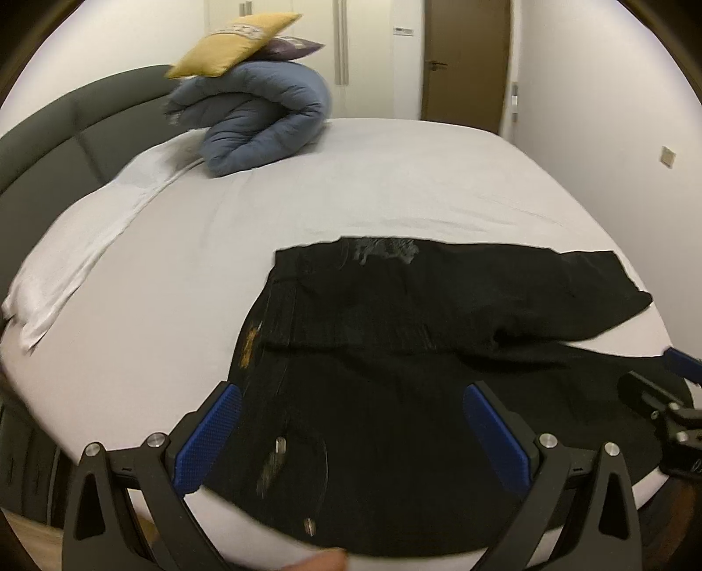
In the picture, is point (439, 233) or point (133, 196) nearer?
point (439, 233)

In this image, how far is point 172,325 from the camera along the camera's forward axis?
38.6 centimetres

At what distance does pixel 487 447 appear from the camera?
81mm

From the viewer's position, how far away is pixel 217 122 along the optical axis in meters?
0.747

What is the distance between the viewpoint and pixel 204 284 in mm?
439

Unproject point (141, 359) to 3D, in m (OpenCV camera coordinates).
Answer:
(-0.344, 0.104, 0.342)

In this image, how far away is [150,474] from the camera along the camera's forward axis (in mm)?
47

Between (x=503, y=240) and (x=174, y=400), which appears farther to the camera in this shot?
(x=503, y=240)

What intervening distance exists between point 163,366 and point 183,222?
1.400 feet

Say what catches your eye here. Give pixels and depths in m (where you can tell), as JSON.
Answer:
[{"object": "door", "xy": [465, 57]}, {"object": "yellow cushion", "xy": [233, 44]}, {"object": "rolled blue duvet", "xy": [259, 123], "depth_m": 0.746}, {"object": "dark headboard", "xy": [66, 128]}, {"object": "bed", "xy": [395, 185]}]

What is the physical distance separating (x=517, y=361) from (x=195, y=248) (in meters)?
0.616

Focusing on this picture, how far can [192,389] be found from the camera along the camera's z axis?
313mm

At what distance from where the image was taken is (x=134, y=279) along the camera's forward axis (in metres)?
0.472

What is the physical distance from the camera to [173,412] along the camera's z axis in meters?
0.289

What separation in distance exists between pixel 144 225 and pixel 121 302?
1.084 ft

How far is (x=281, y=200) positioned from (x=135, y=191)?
725 millimetres

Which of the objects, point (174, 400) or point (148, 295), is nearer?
point (174, 400)

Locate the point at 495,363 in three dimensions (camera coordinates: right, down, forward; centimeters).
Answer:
(17.6, 7.8, 28.0)
